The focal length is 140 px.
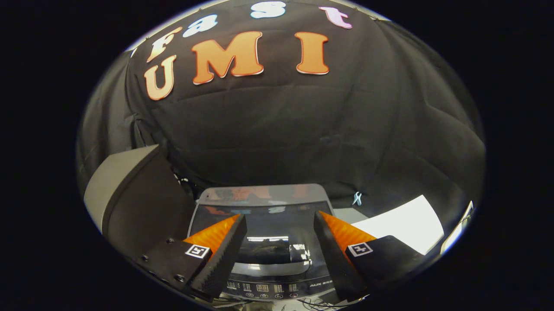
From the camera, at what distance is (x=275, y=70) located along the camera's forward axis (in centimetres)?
54.5

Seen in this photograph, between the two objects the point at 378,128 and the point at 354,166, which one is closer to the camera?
the point at 378,128

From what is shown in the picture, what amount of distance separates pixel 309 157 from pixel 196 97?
0.796 m

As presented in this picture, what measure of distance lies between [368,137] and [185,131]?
1175 mm

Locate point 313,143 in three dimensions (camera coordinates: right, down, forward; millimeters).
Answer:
(194, -123, 816)

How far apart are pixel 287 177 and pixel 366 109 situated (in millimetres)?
733

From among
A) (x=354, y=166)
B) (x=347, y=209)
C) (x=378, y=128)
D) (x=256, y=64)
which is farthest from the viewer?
(x=347, y=209)

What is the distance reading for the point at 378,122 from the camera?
0.697m

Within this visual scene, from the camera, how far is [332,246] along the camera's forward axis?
0.270ft

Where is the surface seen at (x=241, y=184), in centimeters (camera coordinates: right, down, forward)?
(-29.8, 20.1, 104.3)

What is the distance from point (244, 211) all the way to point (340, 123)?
27.85 inches

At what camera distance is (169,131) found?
0.751 meters

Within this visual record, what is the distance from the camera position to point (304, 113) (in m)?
0.696

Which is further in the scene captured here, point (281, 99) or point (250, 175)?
point (250, 175)

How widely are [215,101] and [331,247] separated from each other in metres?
0.801

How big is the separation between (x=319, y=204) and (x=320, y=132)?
0.542 metres

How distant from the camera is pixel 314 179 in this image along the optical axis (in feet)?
3.328

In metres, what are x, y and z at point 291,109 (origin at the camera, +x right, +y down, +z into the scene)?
(0.059, -0.310, 0.679)

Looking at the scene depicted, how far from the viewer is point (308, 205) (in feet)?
1.152

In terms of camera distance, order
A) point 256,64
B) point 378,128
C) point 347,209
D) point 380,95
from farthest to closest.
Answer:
point 347,209, point 378,128, point 380,95, point 256,64

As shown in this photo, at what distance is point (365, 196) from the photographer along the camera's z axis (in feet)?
3.482

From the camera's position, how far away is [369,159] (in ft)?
2.778

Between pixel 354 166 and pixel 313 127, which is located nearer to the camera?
pixel 313 127
